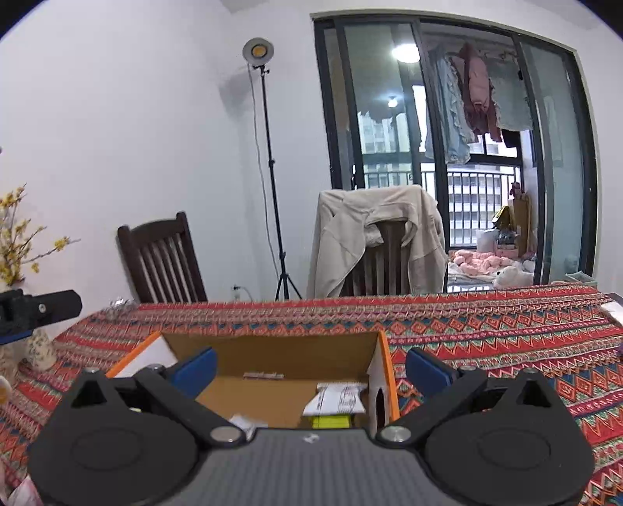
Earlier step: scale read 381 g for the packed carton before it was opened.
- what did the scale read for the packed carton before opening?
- The scale read 381 g.
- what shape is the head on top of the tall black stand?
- round, like a disc
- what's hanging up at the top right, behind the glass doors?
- clothes on hangers
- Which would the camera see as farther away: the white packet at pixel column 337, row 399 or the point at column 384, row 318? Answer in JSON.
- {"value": "point at column 384, row 318"}
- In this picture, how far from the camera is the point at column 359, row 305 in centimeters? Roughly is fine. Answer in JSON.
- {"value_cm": 59}
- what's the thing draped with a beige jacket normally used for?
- It's a chair, used for sitting on.
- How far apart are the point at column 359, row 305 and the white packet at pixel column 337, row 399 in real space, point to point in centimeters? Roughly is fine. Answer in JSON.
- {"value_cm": 32}
